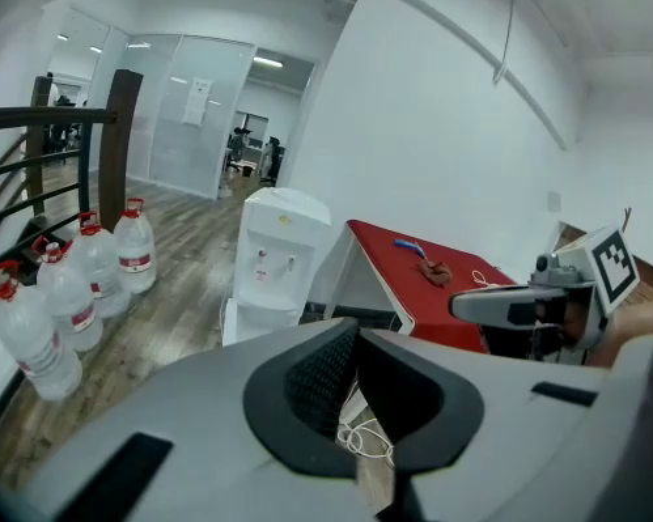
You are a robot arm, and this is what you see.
Tell me the distance between the camera and the spot at [263, 110]. 393.7 cm
The spot at [274, 291] — depth? 82.1 cm
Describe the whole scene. A gripper with dark fingers is in the foreground of a white-walled room with a wood-look floor. Ahead are a white water dispenser and a red-topped table with a few small items on it, while large clear bottles with red caps stand by a dark railing on the left. On the right a hand or arm is near a device with a black-and-white square marker, and glass partitions lead to another room at the back.
Quick check: how far is the spot at [270, 162] from the dispenser @ [280, 257]? 466.6 cm
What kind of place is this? An office-like indoor space
I want to know how far the dispenser @ [280, 257] is from the camera. 74.0 cm
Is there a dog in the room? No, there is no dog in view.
